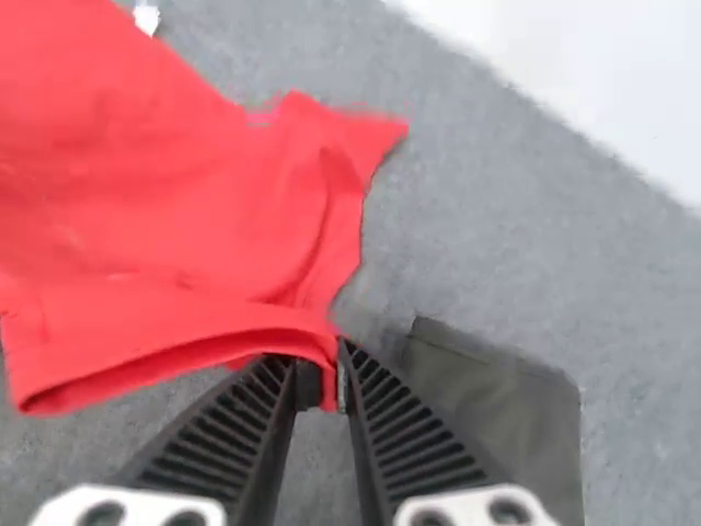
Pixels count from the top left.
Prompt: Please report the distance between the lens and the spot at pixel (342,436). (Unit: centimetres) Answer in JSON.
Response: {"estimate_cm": 32.4}

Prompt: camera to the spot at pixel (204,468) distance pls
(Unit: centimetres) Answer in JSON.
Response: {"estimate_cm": 8.2}

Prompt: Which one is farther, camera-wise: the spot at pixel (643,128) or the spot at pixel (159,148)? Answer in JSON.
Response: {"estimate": "spot at pixel (643,128)"}

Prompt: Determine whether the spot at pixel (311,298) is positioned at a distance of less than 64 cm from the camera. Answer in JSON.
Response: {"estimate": true}

